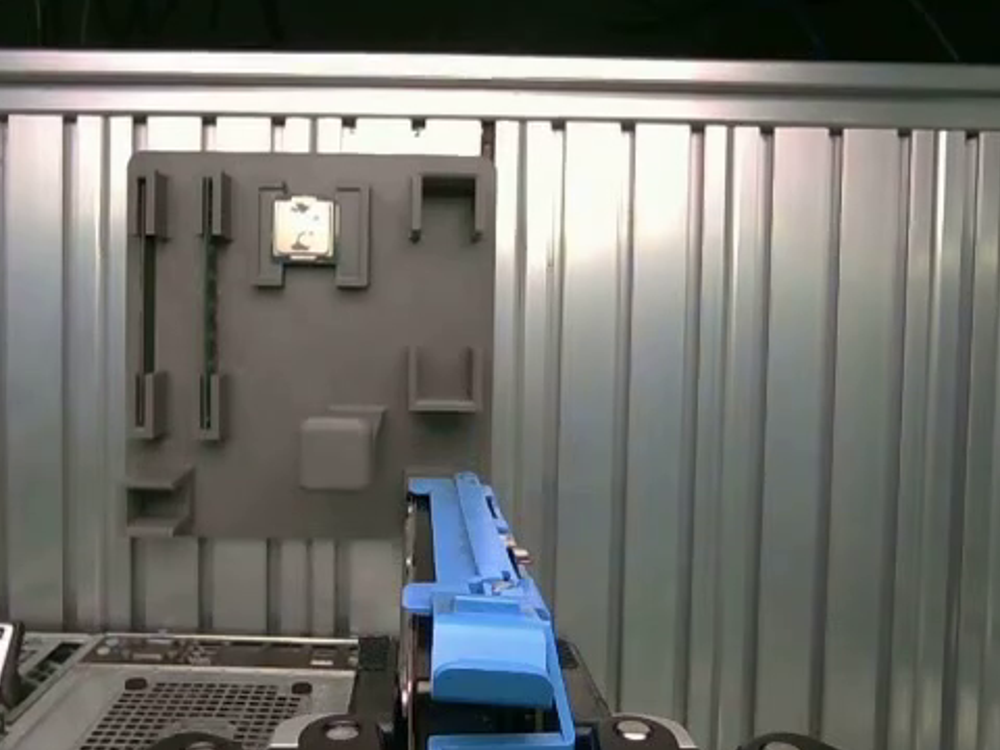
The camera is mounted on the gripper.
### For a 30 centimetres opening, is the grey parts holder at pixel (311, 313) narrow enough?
Yes

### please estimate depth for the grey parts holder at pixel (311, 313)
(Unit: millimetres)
466 millimetres

